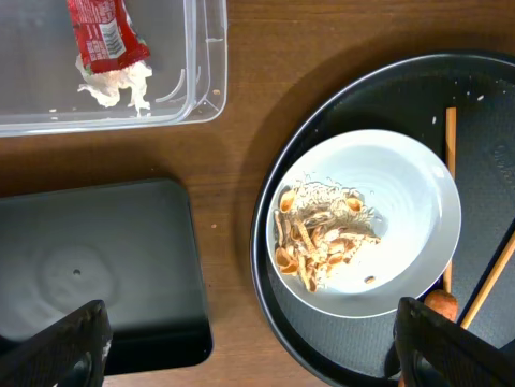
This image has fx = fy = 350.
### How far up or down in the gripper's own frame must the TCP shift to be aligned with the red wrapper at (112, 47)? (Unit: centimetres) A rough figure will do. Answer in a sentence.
The up/down offset of the red wrapper at (112, 47) from the tool axis, in the gripper frame, is 6 centimetres up.

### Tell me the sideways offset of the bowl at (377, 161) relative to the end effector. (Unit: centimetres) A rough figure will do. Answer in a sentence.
To line the gripper up with the bowl at (377, 161), it needs to move 12 centimetres right.

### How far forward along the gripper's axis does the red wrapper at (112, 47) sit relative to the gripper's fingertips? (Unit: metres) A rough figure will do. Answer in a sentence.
The remaining forward travel before the fingers are even with the red wrapper at (112, 47) is 0.23 metres.

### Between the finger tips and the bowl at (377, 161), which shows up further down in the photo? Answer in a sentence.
The finger tips are further down in the photo.

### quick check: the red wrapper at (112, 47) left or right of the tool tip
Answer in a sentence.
In the photo, the red wrapper at (112, 47) is found to the left of the gripper.

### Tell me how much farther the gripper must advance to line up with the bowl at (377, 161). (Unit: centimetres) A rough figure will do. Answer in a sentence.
The fingertips would draw even with the bowl at (377, 161) after a forward move of 24 centimetres.

